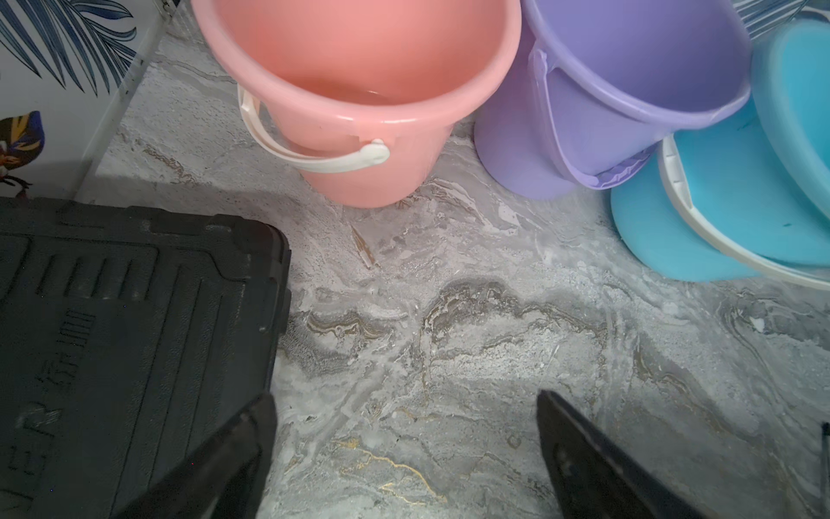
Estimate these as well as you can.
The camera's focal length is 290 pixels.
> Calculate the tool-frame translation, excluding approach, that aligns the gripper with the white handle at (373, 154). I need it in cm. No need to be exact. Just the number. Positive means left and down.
2, -6
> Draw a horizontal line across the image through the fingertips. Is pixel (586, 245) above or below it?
above
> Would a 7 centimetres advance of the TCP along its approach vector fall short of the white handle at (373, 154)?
yep
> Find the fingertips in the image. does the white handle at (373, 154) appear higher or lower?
higher
